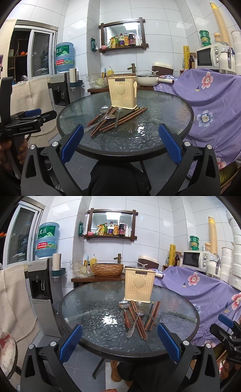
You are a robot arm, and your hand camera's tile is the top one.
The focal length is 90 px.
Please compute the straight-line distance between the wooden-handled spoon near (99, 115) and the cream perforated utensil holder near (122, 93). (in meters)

roughly 0.151 meters

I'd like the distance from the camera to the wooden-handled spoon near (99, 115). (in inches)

roughly 15.5 inches

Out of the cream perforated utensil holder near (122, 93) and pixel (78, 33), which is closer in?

the cream perforated utensil holder near (122, 93)

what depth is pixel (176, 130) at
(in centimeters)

roughly 24.9 centimeters

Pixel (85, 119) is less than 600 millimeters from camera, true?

yes

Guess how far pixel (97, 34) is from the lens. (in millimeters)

roughly 1238 millimeters

